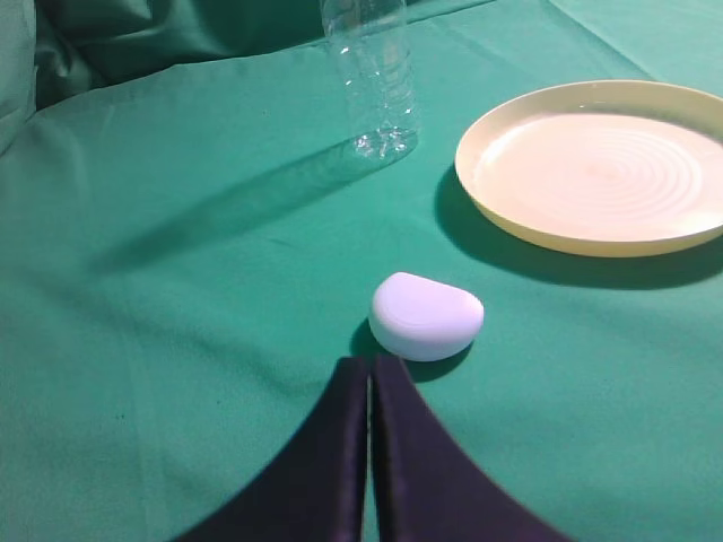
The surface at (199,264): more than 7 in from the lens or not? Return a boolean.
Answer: True
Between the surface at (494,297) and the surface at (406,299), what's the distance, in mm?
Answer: ~58 mm.
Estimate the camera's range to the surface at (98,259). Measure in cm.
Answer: ~42.5 cm.
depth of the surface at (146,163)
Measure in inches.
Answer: ~20.5 in.
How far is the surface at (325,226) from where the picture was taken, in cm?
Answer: ~39.2 cm.
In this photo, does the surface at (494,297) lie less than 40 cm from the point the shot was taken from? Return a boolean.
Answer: True
